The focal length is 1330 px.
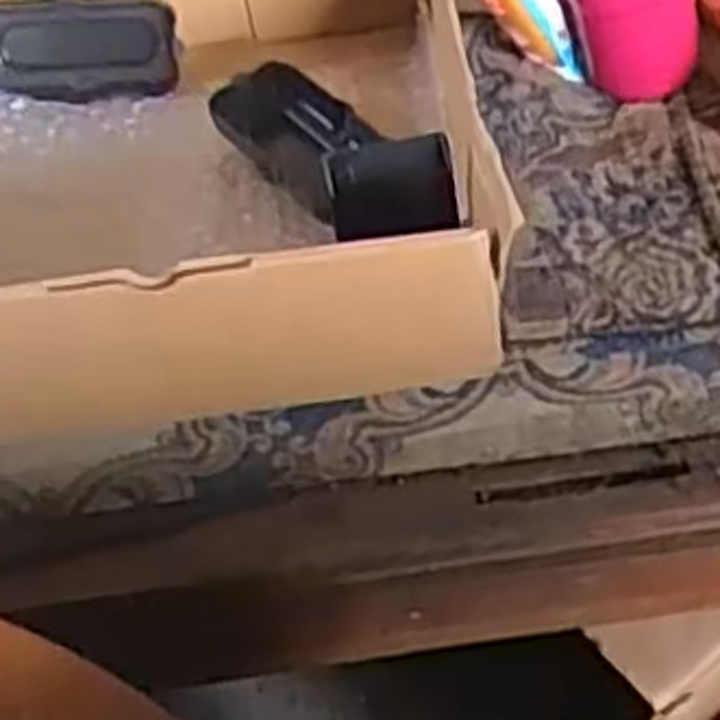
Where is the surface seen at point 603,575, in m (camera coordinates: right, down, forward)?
(0.113, 0.100, 0.613)

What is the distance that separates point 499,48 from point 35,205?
0.26 meters

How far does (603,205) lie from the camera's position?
64.0 cm

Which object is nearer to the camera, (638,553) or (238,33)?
(638,553)

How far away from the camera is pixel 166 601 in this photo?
0.60 meters

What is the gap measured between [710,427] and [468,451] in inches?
4.37

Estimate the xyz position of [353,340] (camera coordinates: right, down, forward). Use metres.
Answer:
(-0.002, -0.008, 0.528)

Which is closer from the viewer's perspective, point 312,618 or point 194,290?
point 194,290

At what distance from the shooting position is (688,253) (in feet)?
2.00

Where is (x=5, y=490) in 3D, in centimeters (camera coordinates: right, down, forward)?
(-15.6, 5.7, 60.9)

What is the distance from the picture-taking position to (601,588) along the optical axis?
2.035 feet

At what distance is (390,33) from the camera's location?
0.70m

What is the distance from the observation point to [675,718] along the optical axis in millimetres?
699

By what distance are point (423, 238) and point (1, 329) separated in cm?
16.3

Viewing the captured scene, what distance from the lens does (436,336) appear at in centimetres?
52.5

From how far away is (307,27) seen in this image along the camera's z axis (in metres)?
0.72

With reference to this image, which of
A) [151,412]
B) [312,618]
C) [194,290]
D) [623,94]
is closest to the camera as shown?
[194,290]

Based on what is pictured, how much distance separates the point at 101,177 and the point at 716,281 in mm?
305

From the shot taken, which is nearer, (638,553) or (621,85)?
(638,553)

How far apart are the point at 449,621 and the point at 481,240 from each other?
21.4 cm

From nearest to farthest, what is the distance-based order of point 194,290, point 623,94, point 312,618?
1. point 194,290
2. point 312,618
3. point 623,94

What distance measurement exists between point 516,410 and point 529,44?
0.21m

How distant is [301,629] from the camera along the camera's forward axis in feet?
2.07
